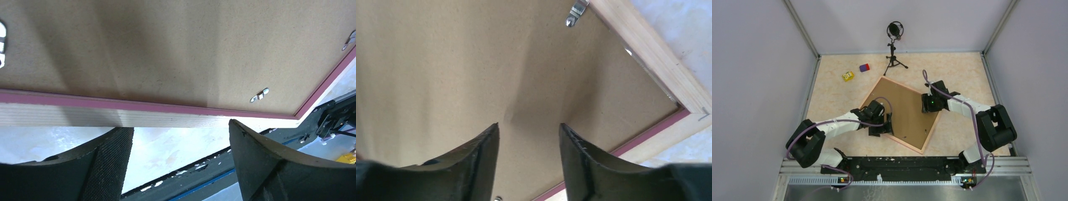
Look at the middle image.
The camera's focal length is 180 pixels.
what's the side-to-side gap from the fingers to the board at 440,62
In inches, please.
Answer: Best guess: 3.3 inches left.
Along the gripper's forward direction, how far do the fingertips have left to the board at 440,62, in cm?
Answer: Looks like 5.5 centimeters.
